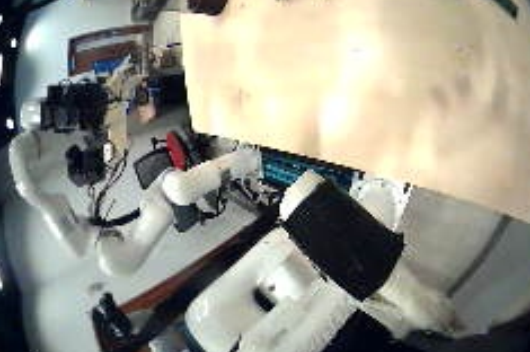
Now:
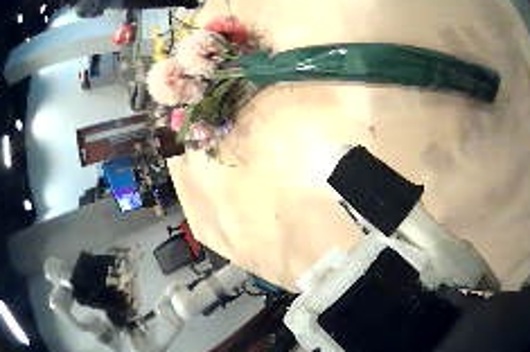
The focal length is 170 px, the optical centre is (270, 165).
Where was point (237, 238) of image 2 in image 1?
[275, 96]
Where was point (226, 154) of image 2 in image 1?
out of view
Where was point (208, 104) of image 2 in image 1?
out of view
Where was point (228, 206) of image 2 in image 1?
[278, 53]
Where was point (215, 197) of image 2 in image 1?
[258, 49]
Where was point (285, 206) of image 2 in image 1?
[370, 37]
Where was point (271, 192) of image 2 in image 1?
[356, 24]
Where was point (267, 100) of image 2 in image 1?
out of view
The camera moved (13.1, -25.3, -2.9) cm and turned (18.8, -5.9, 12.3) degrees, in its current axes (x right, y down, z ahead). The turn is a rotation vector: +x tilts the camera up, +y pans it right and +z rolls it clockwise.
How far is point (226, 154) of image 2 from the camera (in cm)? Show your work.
Match in image 1: out of view, so can't triangulate
Estimated depth ≈ 38.8 cm
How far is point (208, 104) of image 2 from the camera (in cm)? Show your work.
Match in image 1: out of view, so can't triangulate
Estimated depth ≈ 24.2 cm
